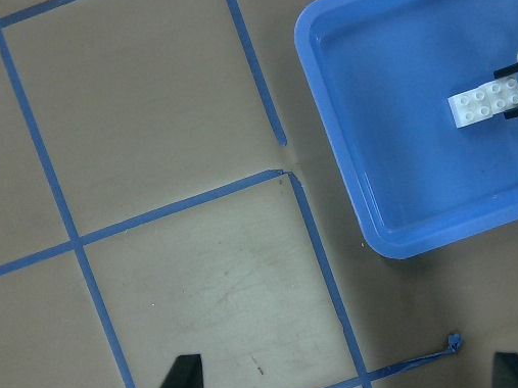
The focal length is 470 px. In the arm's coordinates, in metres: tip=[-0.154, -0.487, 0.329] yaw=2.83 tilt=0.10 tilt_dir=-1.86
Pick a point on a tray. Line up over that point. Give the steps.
Tray: at (388, 46)
Where the gripper would land: (328, 238)
Error right in the picture: about 0.066 m
Error up in the picture: about 0.197 m
Picture right, in the arm's axes = (cos(yaw), sin(yaw)) = (cos(2.83), sin(2.83)) = (-0.952, 0.307)
Picture up, in the arm's axes = (-sin(yaw), cos(yaw)) = (-0.307, -0.952)
Move = error right * picture right + error up * picture up = 0.066 * (-0.952, 0.307) + 0.197 * (-0.307, -0.952) = (-0.123, -0.167) m
Goal = tip + move = (-0.154, -0.487) + (-0.123, -0.167) = (-0.277, -0.654) m
Length of the move = sqrt((-0.123)^2 + (-0.167)^2) = 0.207 m
Lined up to begin with (within 0.02 m)? 0.207 >= 0.02, so no
